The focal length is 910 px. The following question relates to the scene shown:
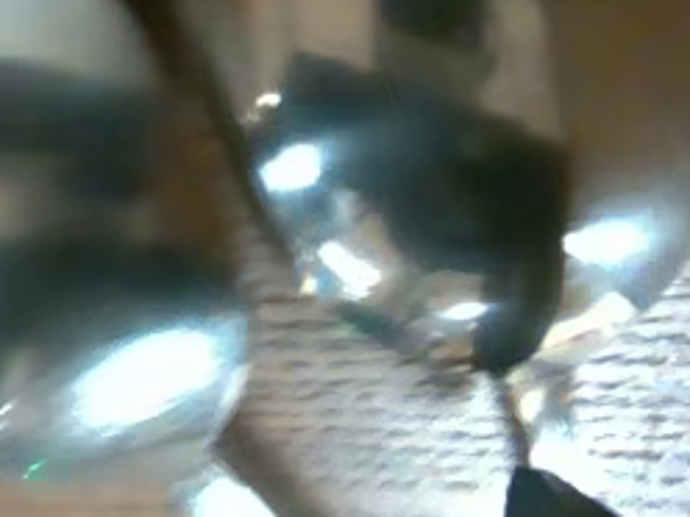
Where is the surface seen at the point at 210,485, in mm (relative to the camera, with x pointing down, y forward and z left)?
(28, 115, 17)

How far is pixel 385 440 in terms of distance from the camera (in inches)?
4.47

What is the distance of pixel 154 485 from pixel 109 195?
1.95 inches

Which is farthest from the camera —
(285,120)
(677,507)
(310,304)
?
(677,507)

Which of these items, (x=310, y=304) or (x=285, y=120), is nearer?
(x=285, y=120)

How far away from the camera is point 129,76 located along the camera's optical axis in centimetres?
7.6

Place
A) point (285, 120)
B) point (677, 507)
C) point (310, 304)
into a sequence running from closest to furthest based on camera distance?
1. point (285, 120)
2. point (310, 304)
3. point (677, 507)

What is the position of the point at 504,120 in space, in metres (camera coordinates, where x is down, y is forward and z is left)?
(-0.012, 0.080, -0.013)

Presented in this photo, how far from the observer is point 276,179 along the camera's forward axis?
8.0 cm

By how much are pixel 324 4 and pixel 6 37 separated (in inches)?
1.03

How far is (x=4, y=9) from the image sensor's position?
0.069m

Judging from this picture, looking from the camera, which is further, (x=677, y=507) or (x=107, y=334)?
(x=677, y=507)

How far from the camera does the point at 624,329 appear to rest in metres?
0.105

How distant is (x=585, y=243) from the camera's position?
90 millimetres

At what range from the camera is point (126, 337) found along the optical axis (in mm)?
82

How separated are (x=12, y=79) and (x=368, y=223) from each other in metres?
0.034

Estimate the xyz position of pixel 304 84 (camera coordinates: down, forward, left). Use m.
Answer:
(-0.015, 0.076, 0.004)

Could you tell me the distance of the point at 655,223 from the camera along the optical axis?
0.093 metres

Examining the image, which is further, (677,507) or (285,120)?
(677,507)

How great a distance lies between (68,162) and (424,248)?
33 millimetres

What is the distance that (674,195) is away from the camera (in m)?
0.092
